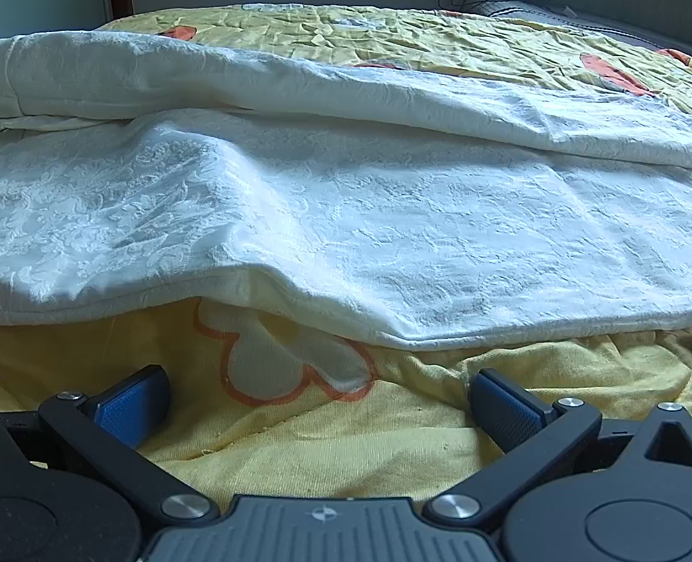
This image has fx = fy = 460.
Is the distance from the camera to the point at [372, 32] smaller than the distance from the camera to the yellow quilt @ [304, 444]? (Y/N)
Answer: N
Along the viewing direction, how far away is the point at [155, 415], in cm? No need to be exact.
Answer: about 12 centimeters
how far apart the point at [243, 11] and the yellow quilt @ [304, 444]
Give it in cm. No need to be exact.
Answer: about 71 centimeters
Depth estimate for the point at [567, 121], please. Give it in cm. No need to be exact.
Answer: about 26 centimeters
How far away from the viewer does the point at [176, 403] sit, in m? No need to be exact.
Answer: about 0.13 meters
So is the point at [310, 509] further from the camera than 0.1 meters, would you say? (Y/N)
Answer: N
